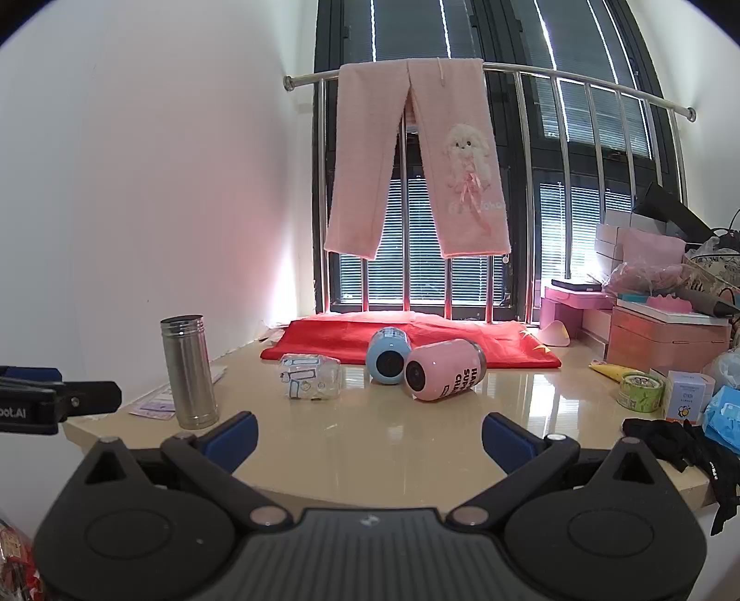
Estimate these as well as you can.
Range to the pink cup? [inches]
Around 18.8 inches.
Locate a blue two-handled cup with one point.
There isn't a blue two-handled cup in this view.
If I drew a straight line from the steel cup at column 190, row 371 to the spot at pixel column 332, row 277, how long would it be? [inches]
Around 31.9 inches.
